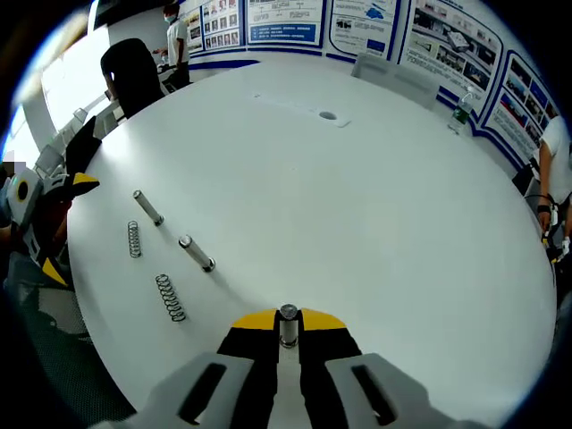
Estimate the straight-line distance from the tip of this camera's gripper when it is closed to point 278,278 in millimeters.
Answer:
54

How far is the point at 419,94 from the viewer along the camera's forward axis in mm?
547

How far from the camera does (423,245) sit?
0.654 ft

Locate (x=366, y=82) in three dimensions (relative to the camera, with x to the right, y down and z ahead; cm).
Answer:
(35.3, -62.8, 63.7)

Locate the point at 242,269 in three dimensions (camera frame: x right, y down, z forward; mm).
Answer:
(-47, 49, 180)

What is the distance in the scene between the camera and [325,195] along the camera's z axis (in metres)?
0.236

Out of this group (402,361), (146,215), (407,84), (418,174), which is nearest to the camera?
(402,361)

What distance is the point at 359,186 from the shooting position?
24.9 cm

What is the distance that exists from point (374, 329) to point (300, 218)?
5.72 inches

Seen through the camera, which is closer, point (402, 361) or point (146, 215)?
point (402, 361)

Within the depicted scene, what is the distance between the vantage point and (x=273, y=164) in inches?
10.49

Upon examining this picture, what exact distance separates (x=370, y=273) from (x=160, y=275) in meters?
0.222

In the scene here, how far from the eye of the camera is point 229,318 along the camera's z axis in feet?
0.499

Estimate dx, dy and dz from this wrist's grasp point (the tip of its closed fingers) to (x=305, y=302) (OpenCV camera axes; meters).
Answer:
(0.011, 0.015, 0.039)

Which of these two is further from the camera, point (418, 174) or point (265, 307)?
point (418, 174)

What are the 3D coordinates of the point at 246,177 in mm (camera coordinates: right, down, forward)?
(-59, -59, 250)

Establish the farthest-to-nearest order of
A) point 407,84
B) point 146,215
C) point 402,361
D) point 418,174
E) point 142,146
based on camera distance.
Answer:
point 407,84, point 142,146, point 418,174, point 146,215, point 402,361

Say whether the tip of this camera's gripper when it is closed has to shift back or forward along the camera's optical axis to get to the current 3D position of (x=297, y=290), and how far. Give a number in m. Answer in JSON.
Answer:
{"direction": "forward", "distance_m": 0.045}

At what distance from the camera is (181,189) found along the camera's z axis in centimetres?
23.8

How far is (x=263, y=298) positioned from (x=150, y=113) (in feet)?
2.265

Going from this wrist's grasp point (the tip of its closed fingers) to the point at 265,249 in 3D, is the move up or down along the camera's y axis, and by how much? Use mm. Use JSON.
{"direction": "up", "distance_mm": 31}

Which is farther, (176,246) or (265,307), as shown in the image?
(176,246)

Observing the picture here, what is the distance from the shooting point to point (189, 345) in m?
0.132

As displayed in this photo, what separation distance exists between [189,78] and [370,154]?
7.829 feet

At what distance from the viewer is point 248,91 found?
0.461 m

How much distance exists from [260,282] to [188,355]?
0.108 meters

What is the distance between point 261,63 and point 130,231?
3.609 feet
